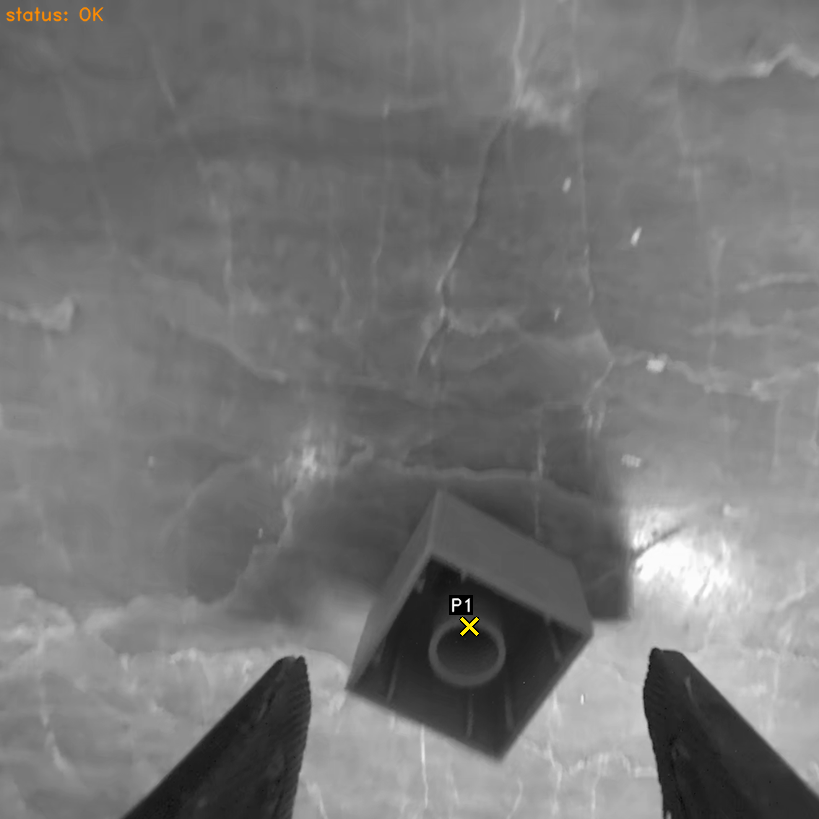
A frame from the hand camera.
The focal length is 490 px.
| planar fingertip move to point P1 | Left 0.002 meters; up 0.015 meters |
